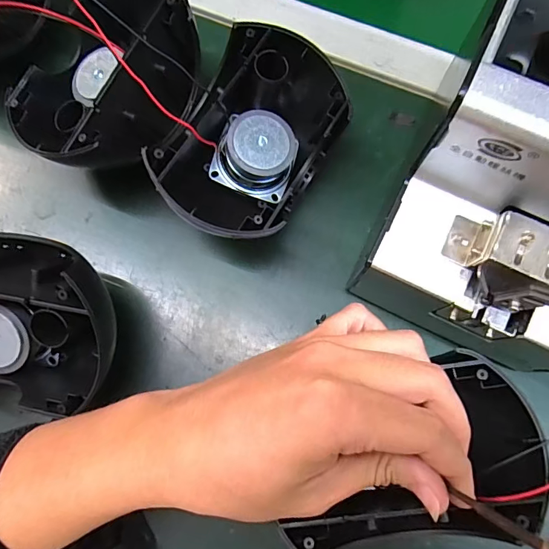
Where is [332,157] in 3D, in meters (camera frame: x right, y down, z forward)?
(0.043, -0.087, 0.325)

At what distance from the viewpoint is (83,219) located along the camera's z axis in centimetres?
31.0

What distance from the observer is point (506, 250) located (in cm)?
19.8

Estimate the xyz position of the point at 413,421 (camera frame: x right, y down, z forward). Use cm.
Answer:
(5.2, 5.5, 16.4)

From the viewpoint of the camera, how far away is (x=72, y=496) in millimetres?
186

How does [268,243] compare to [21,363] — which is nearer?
[21,363]

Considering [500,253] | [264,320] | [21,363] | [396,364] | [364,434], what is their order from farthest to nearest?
[264,320] > [21,363] > [500,253] > [396,364] > [364,434]

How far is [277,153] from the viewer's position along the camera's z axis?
0.272 m

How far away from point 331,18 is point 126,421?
0.329 metres

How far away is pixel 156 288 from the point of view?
300 mm

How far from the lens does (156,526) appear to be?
10.44 inches

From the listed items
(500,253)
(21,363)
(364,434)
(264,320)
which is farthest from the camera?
(264,320)

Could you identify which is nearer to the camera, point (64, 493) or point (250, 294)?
point (64, 493)

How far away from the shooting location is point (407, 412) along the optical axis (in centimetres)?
16.7

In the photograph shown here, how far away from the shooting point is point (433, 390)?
0.179 metres

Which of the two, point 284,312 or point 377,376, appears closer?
point 377,376

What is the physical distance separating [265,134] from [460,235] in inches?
5.10

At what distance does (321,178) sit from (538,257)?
16.4cm

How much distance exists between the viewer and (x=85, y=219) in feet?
1.019

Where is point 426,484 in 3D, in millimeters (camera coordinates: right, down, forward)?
(60, 83, 173)

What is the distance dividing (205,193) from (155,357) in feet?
0.378

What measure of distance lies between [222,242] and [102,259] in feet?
0.276

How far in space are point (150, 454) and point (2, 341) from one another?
0.127m
